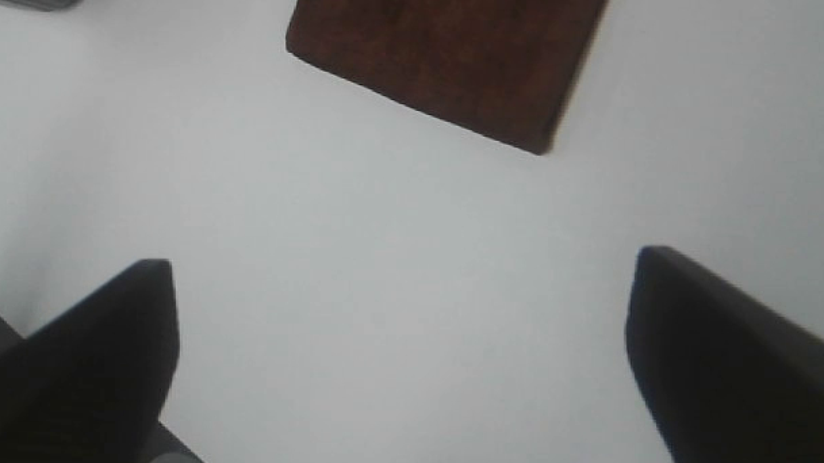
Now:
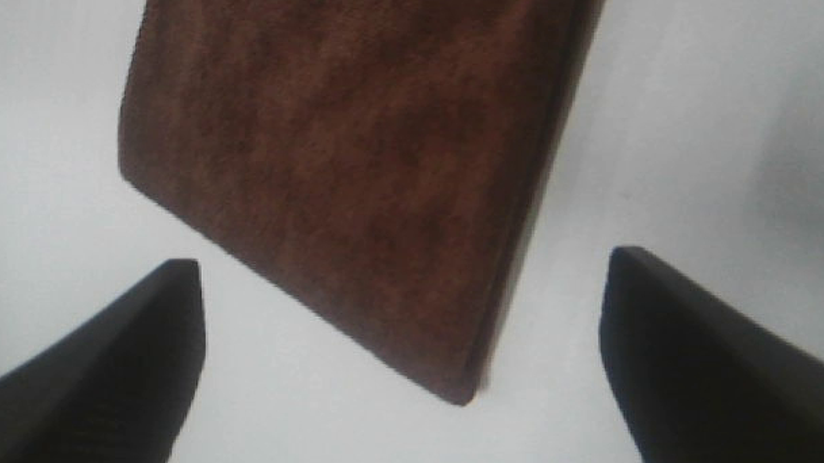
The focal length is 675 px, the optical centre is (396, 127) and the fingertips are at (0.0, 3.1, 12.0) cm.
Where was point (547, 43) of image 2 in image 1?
out of view
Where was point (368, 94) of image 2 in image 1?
out of view
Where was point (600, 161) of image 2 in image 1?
[630, 13]
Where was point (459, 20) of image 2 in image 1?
out of view
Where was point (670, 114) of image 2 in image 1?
out of view
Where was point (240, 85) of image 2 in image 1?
out of view
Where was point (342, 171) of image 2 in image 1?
[469, 27]
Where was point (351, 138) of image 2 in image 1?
[477, 7]
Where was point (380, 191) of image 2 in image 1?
[495, 35]
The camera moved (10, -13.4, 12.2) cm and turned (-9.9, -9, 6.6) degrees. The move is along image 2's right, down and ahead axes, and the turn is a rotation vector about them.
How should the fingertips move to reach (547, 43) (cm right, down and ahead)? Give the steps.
Match in image 1: out of view, so can't triangulate
Depth ~ 17.1 cm
Right of the camera = (x - centre x) * depth / focal length = (547 - 396) * 17.1 / 675 = 3.8 cm
Down from the camera = (y - centre y) * depth / focal length = (43 - 127) * 17.1 / 675 = -2.1 cm
From the fingertips = (right, down, depth) - fingertips = (3.8, -2.1, 17.1) - (0.0, 3.1, 12.0) = (3.8, -5.2, 5.1) cm
Between the fingers? no
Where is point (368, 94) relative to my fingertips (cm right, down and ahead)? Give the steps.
Match in image 1: out of view, so can't triangulate
Depth ~ 20.3 cm
Right of the camera = (x - centre x) * depth / focal length = (368 - 396) * 20.3 / 675 = -0.8 cm
Down from the camera = (y - centre y) * depth / focal length = (94 - 127) * 20.3 / 675 = -1.0 cm
From the fingertips = (right, down, depth) - fingertips = (-0.8, -1.0, 20.3) - (0.0, 3.1, 12.0) = (-0.8, -4.1, 8.3) cm
Between the fingers? no
